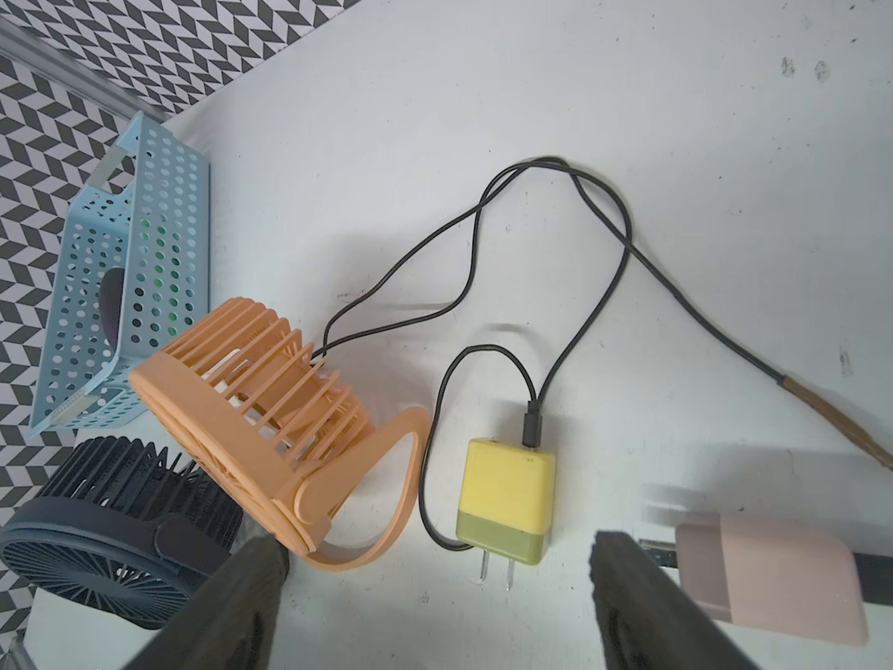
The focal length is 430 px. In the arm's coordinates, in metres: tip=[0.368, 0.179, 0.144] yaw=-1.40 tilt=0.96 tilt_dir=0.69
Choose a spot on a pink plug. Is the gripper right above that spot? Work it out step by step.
Pink plug: at (771, 574)
Where the gripper would land: (580, 504)
Gap right in the image ~ 0.065 m
Gap up in the image ~ -0.014 m
Image right, in the arm's axes = (cos(yaw), sin(yaw)) = (cos(-1.40), sin(-1.40)) = (0.170, -0.985)
Image up, in the arm's axes = (-sin(yaw), cos(yaw)) = (0.985, 0.170)
Move = gap right * image right + gap up * image up = 0.065 * (0.170, -0.985) + (-0.014) * (0.985, 0.170) = (-0.003, -0.066) m
Target = tip + move = (0.368, 0.179) + (-0.003, -0.066) = (0.365, 0.113) m
Distance to move = sqrt((-0.003)**2 + (-0.066)**2) = 0.066 m
Lined up (within 0.02 m)? 0.066 >= 0.02, so no
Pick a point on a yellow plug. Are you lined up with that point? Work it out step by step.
Yellow plug: at (503, 493)
Where the gripper would land: (580, 504)
Gap right in the image ~ -0.023 m
Gap up in the image ~ 0.005 m
Image right, in the arm's axes = (cos(yaw), sin(yaw)) = (cos(-1.40), sin(-1.40)) = (0.170, -0.985)
Image up, in the arm's axes = (-sin(yaw), cos(yaw)) = (0.985, 0.170)
Move = gap right * image right + gap up * image up = -0.023 * (0.170, -0.985) + 0.005 * (0.985, 0.170) = (0.001, 0.024) m
Target = tip + move = (0.368, 0.179) + (0.001, 0.024) = (0.369, 0.203) m
Distance to move = sqrt(0.001**2 + 0.024**2) = 0.024 m
Lined up (within 0.02 m)? 0.024 >= 0.02, so no
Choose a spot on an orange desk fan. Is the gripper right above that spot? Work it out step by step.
Orange desk fan: at (255, 430)
Where the gripper would land: (580, 504)
Gap right in the image ~ -0.104 m
Gap up in the image ~ 0.027 m
Image right, in the arm's axes = (cos(yaw), sin(yaw)) = (cos(-1.40), sin(-1.40)) = (0.170, -0.985)
Image up, in the arm's axes = (-sin(yaw), cos(yaw)) = (0.985, 0.170)
Move = gap right * image right + gap up * image up = -0.104 * (0.170, -0.985) + 0.027 * (0.985, 0.170) = (0.009, 0.107) m
Target = tip + move = (0.368, 0.179) + (0.009, 0.107) = (0.377, 0.286) m
Distance to move = sqrt(0.009**2 + 0.107**2) = 0.107 m
Lined up (within 0.02 m)? 0.107 >= 0.02, so no
